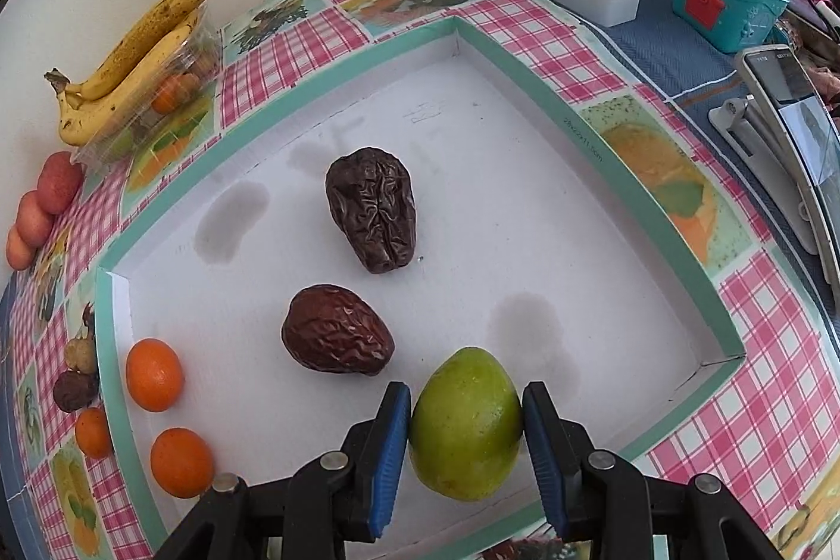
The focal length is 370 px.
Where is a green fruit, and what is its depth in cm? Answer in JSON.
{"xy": [465, 420], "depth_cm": 10.6}
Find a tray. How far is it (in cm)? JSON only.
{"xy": [548, 261], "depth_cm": 15.4}
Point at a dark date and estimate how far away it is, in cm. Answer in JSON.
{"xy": [369, 196], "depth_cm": 14.0}
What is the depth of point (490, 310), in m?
0.151
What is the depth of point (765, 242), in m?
0.148
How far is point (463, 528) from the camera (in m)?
0.127
